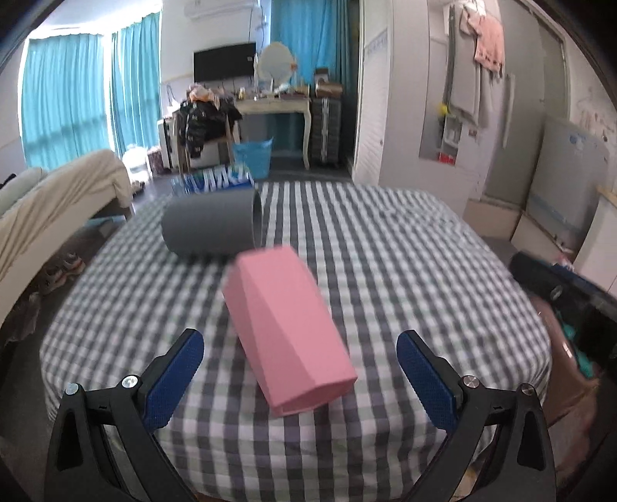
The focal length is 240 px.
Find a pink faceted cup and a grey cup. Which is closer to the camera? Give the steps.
Pink faceted cup: at (289, 328), depth ≈ 12.6 cm
Grey cup: at (212, 228), depth ≈ 22.0 cm
Compare the depths: 12.6 < 22.0
Answer: pink faceted cup
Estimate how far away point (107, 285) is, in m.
0.217
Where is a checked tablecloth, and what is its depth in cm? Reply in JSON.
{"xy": [405, 263], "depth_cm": 25.8}
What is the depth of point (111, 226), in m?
1.357
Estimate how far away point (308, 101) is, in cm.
182.4
